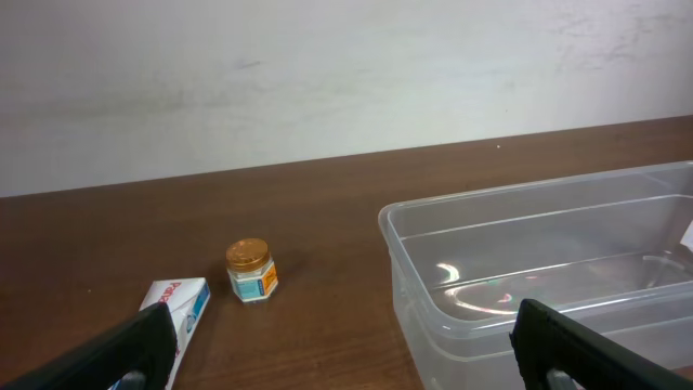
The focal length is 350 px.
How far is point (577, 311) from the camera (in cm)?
19.7
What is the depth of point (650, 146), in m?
0.595
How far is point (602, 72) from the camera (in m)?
0.648
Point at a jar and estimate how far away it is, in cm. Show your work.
Position in the image: (251, 270)
Edges: (242, 239), (260, 300)
Apparent size = √((260 - 242)² + (300 - 239)²) = 64 px
Physical size ≈ 5.9 cm
Distance = focal length × physical size / apparent size = 350 × 5.9 / 64 = 32.3 cm
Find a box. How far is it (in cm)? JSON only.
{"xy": [566, 242], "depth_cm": 33.4}
